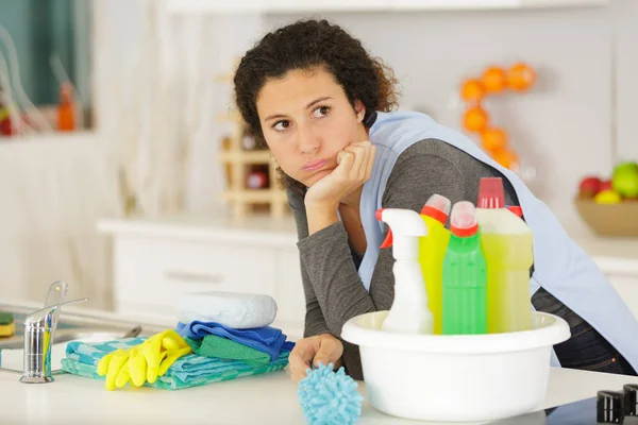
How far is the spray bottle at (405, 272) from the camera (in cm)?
248.0
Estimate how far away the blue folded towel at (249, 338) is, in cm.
289.9
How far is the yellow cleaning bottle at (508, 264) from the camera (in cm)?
250.2
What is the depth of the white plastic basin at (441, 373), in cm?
246.9
